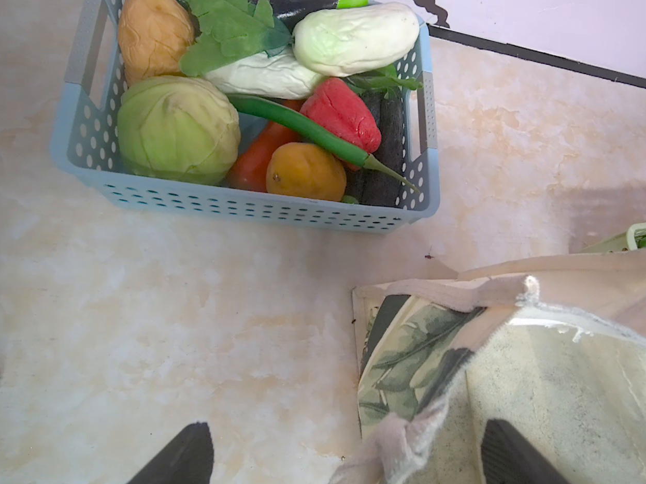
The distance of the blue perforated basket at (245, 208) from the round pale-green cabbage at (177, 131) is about 7.6 cm.
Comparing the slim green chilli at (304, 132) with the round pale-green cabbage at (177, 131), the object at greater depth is the slim green chilli.
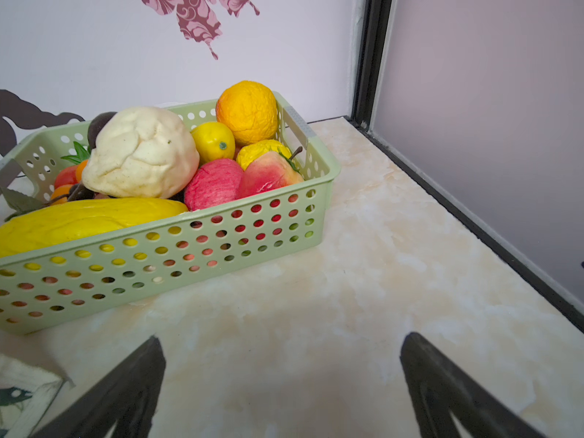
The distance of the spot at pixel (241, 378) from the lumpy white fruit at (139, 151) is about 16.9 cm.
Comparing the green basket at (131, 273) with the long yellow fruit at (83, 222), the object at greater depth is the green basket.
